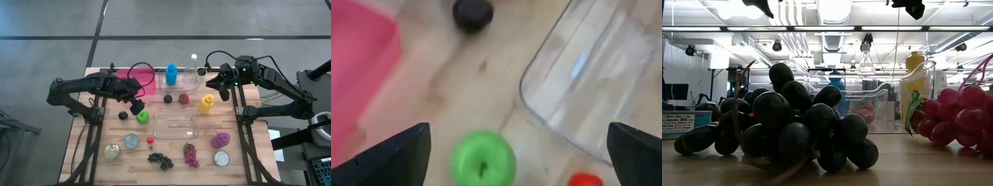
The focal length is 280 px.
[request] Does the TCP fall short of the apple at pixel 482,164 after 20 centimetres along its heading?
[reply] No
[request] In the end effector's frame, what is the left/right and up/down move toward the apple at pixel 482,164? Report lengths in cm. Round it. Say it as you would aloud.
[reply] Three centimetres left; fourteen centimetres down
